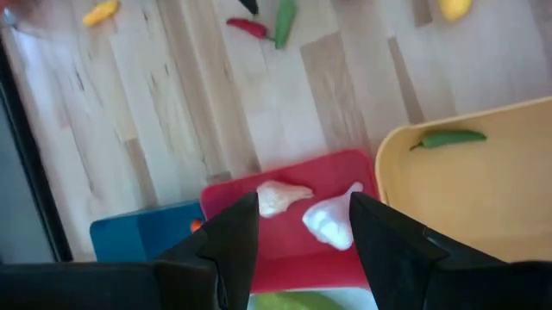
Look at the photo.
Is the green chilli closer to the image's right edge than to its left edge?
yes
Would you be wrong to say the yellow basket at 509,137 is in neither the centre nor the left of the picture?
no
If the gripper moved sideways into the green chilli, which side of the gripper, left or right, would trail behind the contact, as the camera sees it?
left
